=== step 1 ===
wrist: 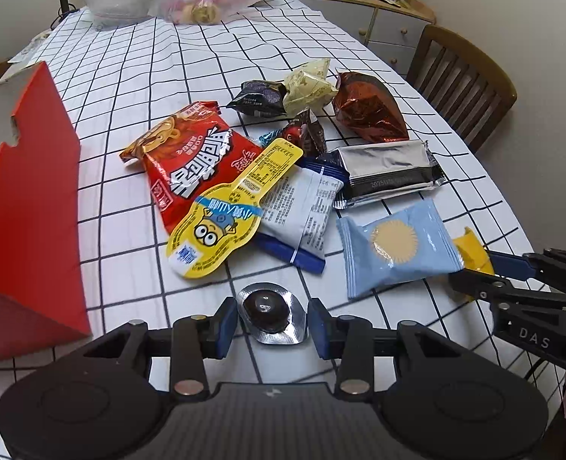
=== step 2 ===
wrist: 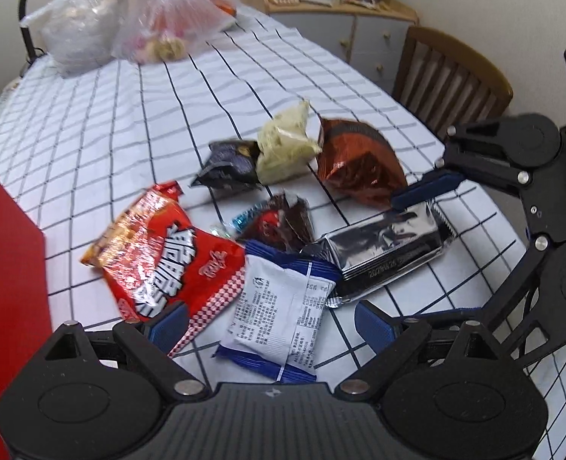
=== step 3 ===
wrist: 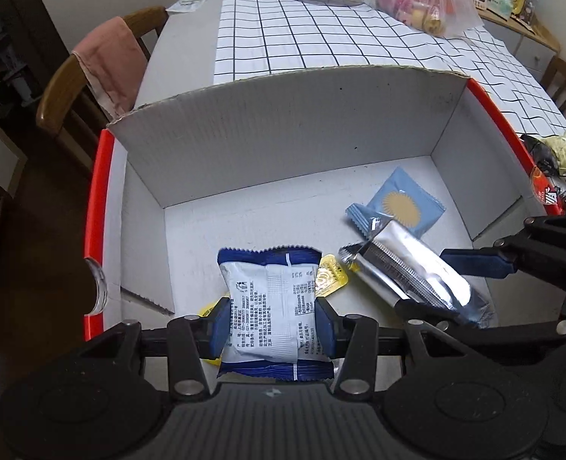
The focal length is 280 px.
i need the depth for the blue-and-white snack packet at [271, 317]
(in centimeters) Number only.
14.8
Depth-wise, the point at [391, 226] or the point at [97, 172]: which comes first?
point at [97, 172]
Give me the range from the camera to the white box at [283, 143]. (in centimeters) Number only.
21.1
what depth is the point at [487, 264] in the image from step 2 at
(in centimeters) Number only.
21.3
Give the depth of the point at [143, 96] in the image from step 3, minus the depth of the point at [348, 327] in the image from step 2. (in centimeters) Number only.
14.1
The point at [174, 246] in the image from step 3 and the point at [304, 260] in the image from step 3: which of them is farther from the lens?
point at [174, 246] in the image from step 3
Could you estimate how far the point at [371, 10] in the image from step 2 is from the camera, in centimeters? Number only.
69.1
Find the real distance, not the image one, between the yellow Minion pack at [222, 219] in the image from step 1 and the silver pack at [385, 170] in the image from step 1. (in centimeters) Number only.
13.6
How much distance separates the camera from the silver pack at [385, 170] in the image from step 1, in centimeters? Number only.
22.0
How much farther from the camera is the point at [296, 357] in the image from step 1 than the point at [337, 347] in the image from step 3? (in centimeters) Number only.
6.5
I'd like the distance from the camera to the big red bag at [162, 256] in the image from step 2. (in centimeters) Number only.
17.2
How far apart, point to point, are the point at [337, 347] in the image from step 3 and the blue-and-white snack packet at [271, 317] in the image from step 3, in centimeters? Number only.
5.8
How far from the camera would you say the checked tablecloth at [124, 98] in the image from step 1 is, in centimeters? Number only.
27.8
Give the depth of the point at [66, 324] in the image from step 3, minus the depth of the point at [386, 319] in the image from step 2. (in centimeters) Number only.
74.8
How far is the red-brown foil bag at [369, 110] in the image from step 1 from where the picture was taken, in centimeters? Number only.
23.1
